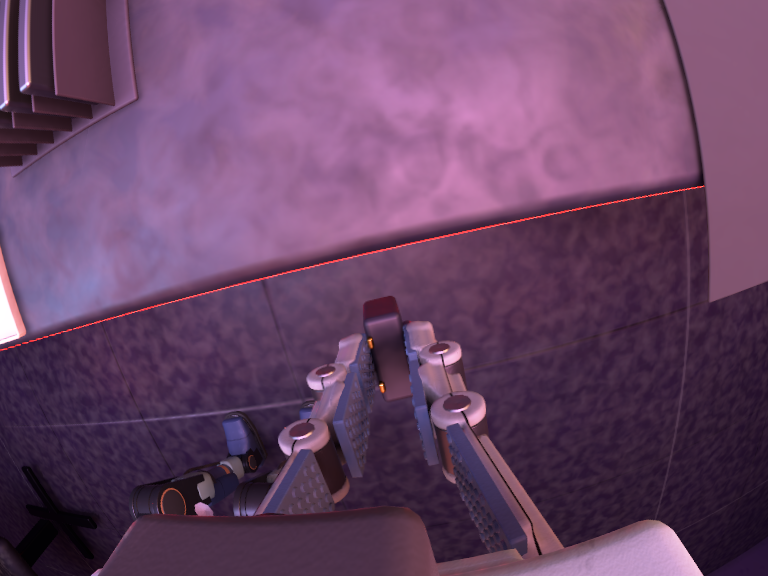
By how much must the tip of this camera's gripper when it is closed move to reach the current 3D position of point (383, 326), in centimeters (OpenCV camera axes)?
(-0.3, -1.8, 1.2)

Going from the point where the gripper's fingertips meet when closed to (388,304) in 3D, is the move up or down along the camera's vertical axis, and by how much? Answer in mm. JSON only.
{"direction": "up", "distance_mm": 28}

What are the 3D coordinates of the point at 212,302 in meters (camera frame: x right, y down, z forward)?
(-0.462, 0.039, 0.998)

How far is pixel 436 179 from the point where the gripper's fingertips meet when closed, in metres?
0.10

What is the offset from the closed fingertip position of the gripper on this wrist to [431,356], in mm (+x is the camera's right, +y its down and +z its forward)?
(15, -11, -26)

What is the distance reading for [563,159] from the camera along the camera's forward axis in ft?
0.62

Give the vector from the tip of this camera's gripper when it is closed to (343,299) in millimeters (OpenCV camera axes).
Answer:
(-104, -7, 817)

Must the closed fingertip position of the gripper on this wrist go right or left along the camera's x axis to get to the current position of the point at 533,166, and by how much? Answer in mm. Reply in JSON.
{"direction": "right", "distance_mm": 76}

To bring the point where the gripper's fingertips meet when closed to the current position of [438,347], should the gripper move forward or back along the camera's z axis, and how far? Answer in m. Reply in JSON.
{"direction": "back", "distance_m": 0.021}

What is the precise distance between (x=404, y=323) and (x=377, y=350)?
2.6cm

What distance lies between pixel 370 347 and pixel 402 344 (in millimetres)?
15

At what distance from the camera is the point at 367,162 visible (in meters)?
0.19

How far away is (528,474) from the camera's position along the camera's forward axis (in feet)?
3.69

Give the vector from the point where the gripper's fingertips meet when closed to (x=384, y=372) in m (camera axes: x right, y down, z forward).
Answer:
(-0.002, 0.005, 0.018)

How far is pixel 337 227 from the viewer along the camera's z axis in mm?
202

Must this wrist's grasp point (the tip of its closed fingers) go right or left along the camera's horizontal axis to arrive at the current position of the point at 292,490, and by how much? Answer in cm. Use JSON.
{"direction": "left", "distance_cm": 2.6}

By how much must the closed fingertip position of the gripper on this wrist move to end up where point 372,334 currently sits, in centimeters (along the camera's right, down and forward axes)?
(-0.8, -1.4, 1.3)

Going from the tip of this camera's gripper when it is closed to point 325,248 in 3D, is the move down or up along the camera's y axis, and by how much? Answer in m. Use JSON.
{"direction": "up", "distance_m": 0.056}

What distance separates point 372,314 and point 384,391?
0.124 ft

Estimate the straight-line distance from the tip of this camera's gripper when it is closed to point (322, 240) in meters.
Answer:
0.08
